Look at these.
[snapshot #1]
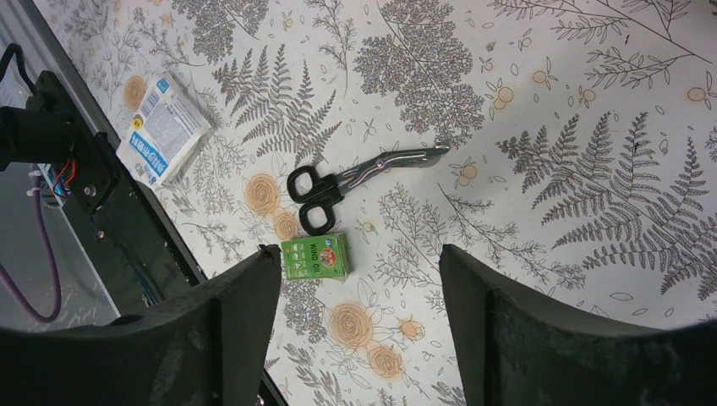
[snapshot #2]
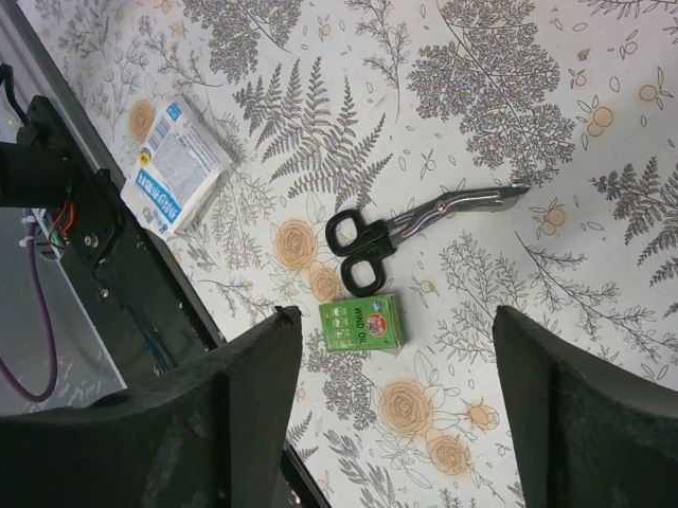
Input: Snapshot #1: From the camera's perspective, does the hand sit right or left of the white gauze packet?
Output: right
